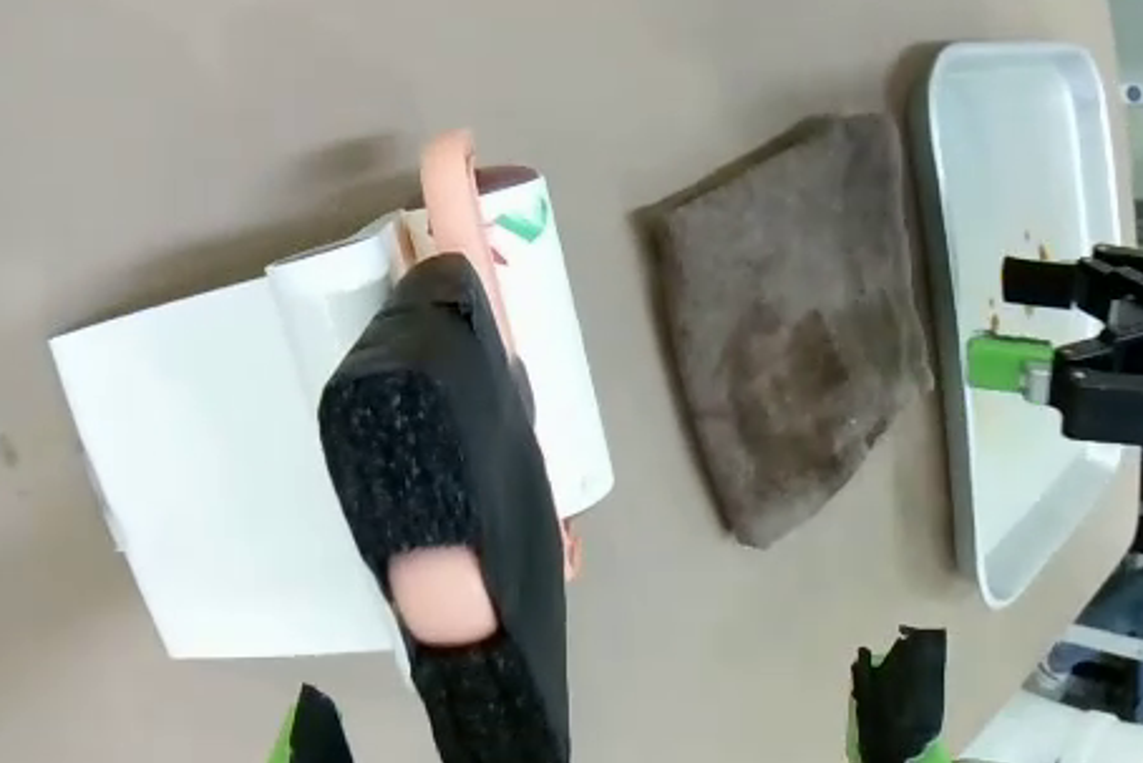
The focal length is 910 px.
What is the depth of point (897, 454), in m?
0.508
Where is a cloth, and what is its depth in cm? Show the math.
Position in the image: (784, 255)
Endpoints: (770, 148), (819, 507)
Size in pixels = √((819 − 770)² + (507 − 148)²) = 362 px
Real size ≈ 16.5 cm
Distance = focal length × real size / size in pixels = 910 × 16.5 / 362 = 41.5 cm
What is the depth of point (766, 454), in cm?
39.9
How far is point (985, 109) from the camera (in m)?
0.539
